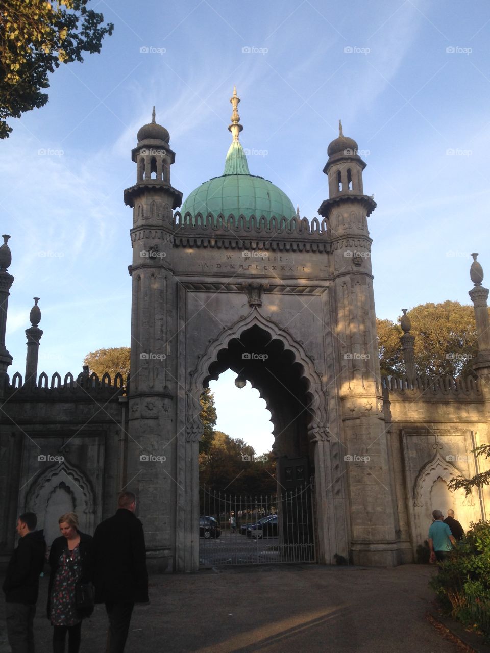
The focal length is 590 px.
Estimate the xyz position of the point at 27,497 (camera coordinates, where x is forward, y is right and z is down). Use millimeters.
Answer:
(15867, -5818, 4577)

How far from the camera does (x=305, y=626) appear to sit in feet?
28.6

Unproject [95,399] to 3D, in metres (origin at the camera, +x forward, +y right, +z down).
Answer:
(16.75, -4.23, 2.07)

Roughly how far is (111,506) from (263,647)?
30.5 ft

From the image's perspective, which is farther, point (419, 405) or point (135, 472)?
point (419, 405)

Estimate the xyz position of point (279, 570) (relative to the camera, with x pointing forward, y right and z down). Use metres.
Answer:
(15.87, 0.92, 6.51)

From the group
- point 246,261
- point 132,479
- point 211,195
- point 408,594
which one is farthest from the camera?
point 211,195

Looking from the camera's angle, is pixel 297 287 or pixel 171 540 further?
pixel 297 287

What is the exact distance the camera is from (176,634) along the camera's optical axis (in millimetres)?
8359

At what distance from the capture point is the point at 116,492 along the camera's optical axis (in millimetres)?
16109

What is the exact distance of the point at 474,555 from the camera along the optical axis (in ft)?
28.8

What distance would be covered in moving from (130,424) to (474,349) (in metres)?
28.4

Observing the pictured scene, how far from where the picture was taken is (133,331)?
663 inches

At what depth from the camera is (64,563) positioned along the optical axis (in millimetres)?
6152

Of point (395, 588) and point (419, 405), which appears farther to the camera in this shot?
point (419, 405)

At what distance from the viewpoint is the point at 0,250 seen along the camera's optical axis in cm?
1772

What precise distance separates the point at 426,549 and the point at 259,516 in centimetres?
2164

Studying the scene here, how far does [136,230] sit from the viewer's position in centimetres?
1778

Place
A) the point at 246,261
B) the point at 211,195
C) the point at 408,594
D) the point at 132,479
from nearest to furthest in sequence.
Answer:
the point at 408,594, the point at 132,479, the point at 246,261, the point at 211,195

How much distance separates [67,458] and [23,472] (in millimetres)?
1185

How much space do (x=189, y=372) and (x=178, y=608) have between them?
306 inches

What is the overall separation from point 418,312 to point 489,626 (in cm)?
3484

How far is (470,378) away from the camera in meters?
19.1
